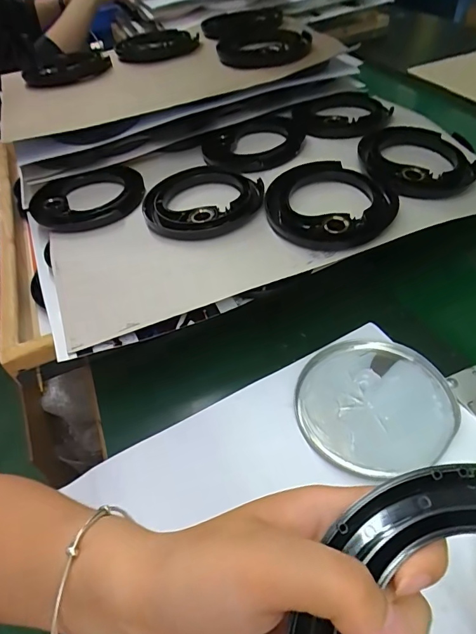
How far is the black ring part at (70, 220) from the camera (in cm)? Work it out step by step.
Edges: (28, 211), (144, 183)
Real size ≈ 14.5 cm
Size in pixels = √((144 - 28)² + (211 - 183)²) = 119 px
Focal length ≈ 420 px
Depth = focal length · real size / size in pixels = 420 · 14.5 / 119 = 51.2 cm
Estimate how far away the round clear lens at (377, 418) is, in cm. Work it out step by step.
Edges: (294, 409), (460, 409)
Real size ≈ 14.5 cm
Size in pixels = 460 - 294 = 166 px
Depth = focal length · real size / size in pixels = 420 · 14.5 / 166 = 36.7 cm
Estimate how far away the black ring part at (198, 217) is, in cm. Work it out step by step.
Edges: (143, 215), (264, 191)
Real size ≈ 13.7 cm
Size in pixels = √((264 - 143)² + (215 - 191)²) = 123 px
Depth = focal length · real size / size in pixels = 420 · 13.7 / 123 = 46.8 cm
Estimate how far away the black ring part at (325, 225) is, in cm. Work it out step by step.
Edges: (264, 206), (399, 206)
Real size ≈ 14.1 cm
Size in pixels = 399 - 264 = 135 px
Depth = focal length · real size / size in pixels = 420 · 14.1 / 135 = 43.9 cm
